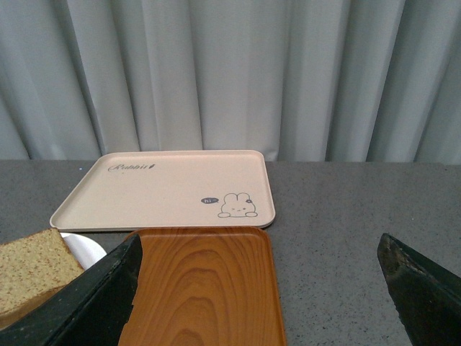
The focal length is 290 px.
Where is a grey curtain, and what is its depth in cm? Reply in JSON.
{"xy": [230, 72], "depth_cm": 57.9}
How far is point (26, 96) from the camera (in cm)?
61.3
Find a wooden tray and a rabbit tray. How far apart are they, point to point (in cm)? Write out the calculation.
Wooden tray: at (202, 289), depth ≈ 36.5 cm
Rabbit tray: at (166, 187), depth ≈ 56.6 cm
Difference across the image ≈ 15.2 cm
Depth difference = 56.6 - 36.5 = 20.1 cm
Total distance = √(difference across the image² + depth difference²) = √(15.2² + 20.1²) = 25.2 cm
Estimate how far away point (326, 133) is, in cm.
65.4
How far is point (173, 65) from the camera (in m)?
0.559
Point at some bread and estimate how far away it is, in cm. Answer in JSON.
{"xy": [32, 270], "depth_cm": 32.4}
